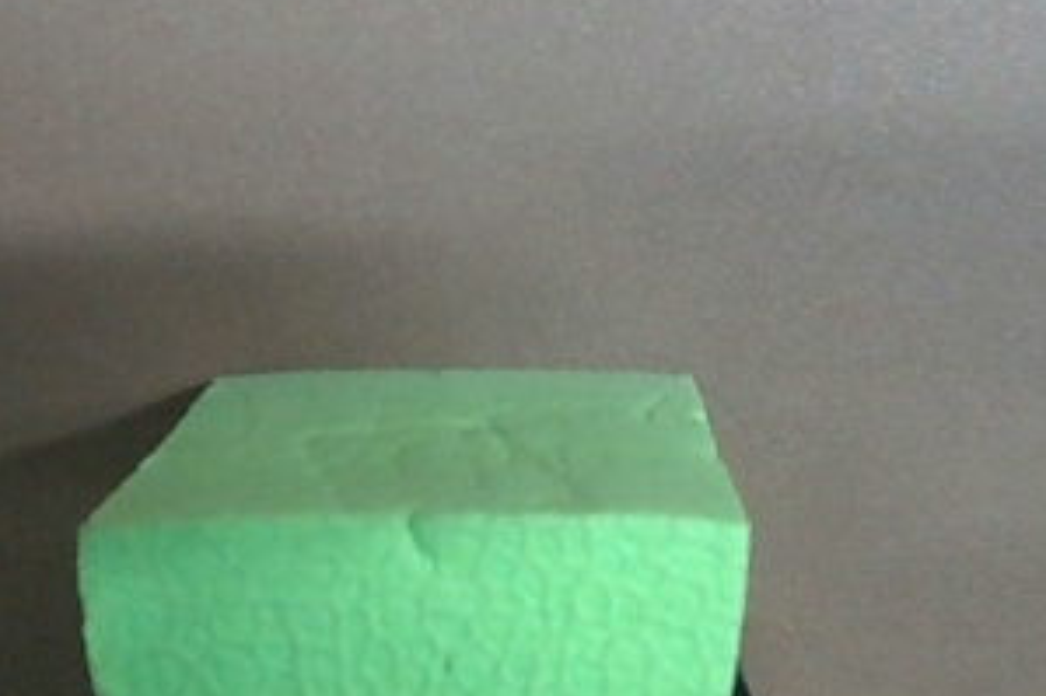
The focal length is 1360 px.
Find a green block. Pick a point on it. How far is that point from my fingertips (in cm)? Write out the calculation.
Where the fingertips would meet: pixel (444, 648), depth ≈ 16.4 cm
Green block: pixel (411, 613), depth ≈ 11.5 cm
Forward = object depth - fingertip depth = 11.5 - 16.4 = -4.9 cm
Right of the fingertips ≈ 0.0 cm
Down from the fingertips ≈ -2.1 cm
Straight-line distance = √(forward² + right² + down²) = √((-4.9)² + 0.0² + (-2.1)²) = 5.3 cm
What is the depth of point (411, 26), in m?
0.170
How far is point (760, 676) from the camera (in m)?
0.178
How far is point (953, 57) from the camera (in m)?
0.173
